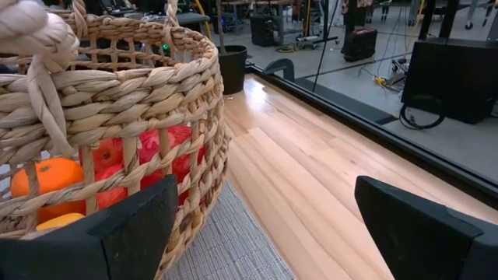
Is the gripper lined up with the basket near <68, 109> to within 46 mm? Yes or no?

No.

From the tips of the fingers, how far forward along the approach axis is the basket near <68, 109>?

Roughly 12 mm.

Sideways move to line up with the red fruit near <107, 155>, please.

Left: 159 mm.

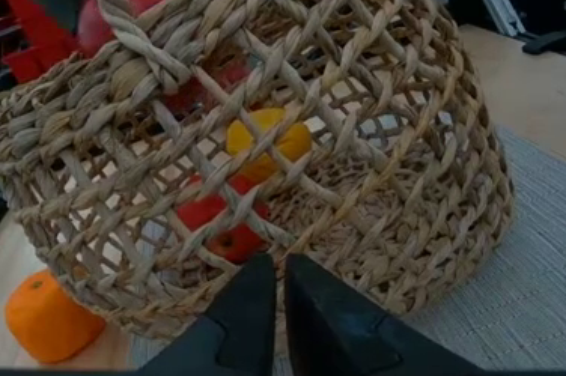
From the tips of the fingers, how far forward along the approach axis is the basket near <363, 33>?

Roughly 89 mm.

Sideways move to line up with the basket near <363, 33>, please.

Right: 33 mm.

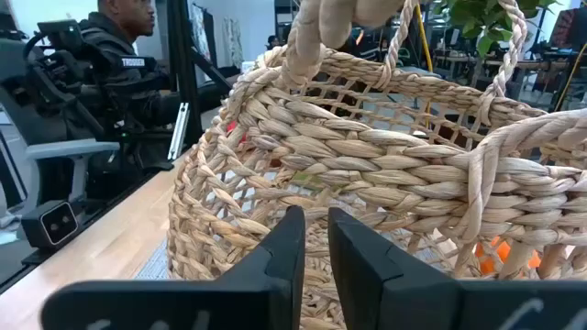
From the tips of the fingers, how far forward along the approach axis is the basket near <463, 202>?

Roughly 20 mm.

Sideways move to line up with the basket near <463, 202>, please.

Right: 65 mm.

